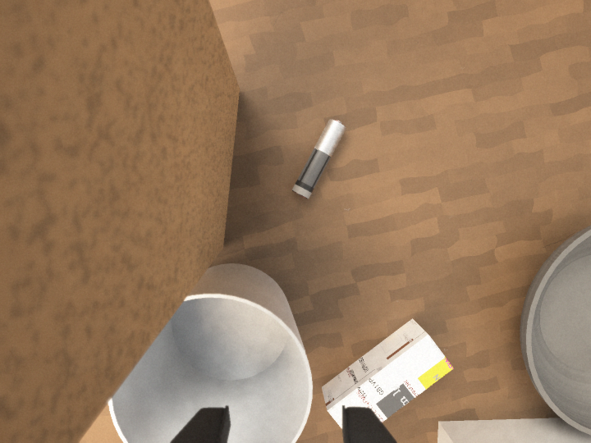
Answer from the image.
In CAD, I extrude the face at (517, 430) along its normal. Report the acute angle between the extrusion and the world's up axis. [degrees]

90°.

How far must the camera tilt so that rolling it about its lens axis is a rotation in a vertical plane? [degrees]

83°.

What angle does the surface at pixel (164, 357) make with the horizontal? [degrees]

86°.

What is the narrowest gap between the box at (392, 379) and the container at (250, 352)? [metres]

0.031 m.

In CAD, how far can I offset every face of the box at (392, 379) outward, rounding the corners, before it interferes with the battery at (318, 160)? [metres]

0.094 m.

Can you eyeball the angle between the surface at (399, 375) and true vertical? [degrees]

90°.

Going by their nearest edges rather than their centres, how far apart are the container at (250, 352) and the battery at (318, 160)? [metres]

0.048 m.

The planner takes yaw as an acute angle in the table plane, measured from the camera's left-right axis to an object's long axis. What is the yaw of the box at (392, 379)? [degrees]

37°.

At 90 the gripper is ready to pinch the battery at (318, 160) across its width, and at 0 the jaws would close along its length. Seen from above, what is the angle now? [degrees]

60°.

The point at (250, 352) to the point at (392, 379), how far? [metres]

0.079 m.

